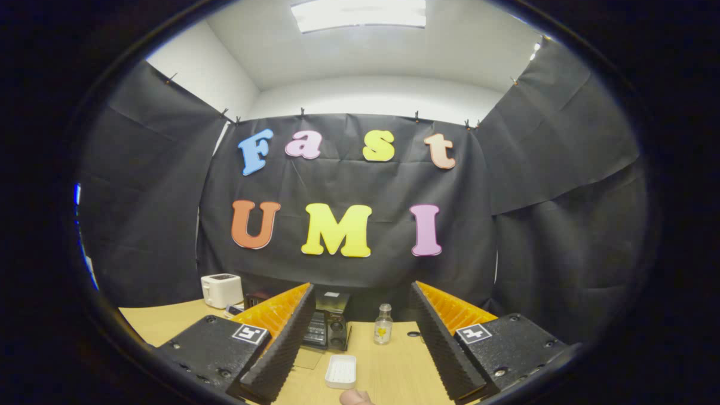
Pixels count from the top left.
How far away from the viewer does the oven near (328, 326) sit? 0.454 metres
Now determine: the point at (397, 266) or the point at (386, 313), which is farther from the camera? the point at (397, 266)
Estimate the distance that separates the oven near (328, 326) and the point at (397, 266). 0.530 metres
Let me know the depth of the point at (366, 245). 0.943 metres
Say which is more distant from the camera: the point at (395, 126) or the point at (379, 202). the point at (395, 126)
Report the depth value at the point at (449, 212). 0.975 metres
How far does the point at (395, 126) sit from the point at (366, 245)? 0.882 metres
Quick one: depth of the point at (496, 206)? 0.904 metres
